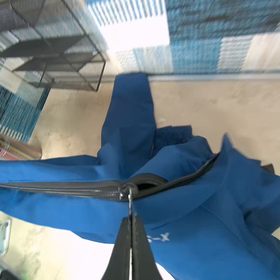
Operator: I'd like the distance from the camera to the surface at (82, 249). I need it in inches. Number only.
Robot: 18.4
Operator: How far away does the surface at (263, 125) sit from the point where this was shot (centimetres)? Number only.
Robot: 43.6
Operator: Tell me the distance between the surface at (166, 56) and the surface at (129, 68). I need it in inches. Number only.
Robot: 6.2
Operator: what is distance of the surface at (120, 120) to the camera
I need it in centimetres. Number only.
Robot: 55.2
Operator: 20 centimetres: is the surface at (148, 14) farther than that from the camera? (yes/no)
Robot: yes
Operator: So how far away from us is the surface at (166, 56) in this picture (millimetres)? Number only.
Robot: 531
